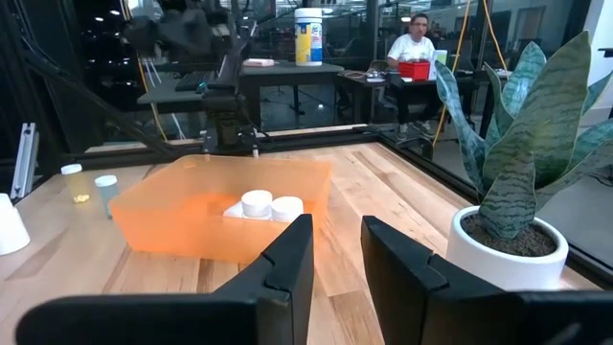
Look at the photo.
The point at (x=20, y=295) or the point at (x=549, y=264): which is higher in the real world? The point at (x=549, y=264)
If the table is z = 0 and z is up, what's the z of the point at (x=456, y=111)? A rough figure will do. 177 mm
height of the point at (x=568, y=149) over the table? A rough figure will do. 166 mm
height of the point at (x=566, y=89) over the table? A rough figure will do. 211 mm
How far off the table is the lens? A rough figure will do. 244 mm
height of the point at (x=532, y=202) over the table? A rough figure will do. 119 mm
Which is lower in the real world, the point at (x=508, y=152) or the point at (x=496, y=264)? The point at (x=496, y=264)
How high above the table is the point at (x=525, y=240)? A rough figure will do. 71 mm
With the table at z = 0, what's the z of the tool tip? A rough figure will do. 183 mm
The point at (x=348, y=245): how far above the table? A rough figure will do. 0 mm
